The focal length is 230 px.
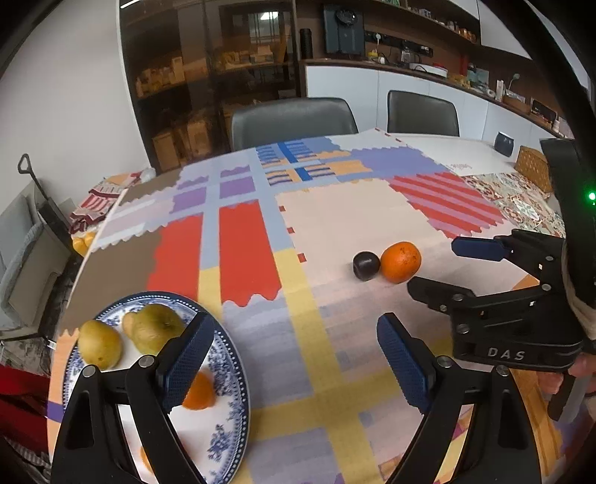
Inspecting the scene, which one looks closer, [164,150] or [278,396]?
[278,396]

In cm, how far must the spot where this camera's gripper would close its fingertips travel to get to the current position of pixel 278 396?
7.4

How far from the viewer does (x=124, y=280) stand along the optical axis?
239mm

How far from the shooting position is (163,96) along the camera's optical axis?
834 millimetres

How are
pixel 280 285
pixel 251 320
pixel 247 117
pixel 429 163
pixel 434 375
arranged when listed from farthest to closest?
pixel 247 117 → pixel 429 163 → pixel 280 285 → pixel 251 320 → pixel 434 375

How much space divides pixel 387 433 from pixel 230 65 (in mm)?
1300

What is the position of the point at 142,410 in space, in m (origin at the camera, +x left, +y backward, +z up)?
(0.046, -0.045, -0.048)

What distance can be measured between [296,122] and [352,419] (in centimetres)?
64.6

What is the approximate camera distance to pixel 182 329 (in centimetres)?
16.7

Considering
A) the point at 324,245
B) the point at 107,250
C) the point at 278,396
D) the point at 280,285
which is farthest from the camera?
the point at 107,250

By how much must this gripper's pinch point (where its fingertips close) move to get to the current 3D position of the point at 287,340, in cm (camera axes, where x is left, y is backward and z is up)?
(0.6, -4.9, -3.7)

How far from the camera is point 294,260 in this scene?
0.800 ft

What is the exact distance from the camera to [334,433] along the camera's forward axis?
123 millimetres

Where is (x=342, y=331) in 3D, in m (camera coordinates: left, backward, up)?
(-0.039, -0.182, -0.065)

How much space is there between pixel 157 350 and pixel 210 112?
1237 millimetres

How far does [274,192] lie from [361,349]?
10.43 inches

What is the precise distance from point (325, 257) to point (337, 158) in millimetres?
285

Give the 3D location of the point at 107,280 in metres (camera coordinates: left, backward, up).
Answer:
(0.265, -0.240, -0.038)

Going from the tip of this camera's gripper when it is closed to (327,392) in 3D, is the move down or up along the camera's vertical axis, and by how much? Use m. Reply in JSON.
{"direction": "down", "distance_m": 0.069}

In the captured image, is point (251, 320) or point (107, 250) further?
point (107, 250)

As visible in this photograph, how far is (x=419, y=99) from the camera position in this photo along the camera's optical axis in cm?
66.9

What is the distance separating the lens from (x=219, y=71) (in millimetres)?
783

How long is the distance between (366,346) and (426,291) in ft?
0.228

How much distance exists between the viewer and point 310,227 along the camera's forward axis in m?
0.282

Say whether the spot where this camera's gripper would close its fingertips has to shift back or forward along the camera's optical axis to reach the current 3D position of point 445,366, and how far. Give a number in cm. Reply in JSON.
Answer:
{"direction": "back", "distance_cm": 6.5}

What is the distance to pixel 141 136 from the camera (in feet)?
2.767

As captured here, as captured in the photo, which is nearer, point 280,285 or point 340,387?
point 340,387
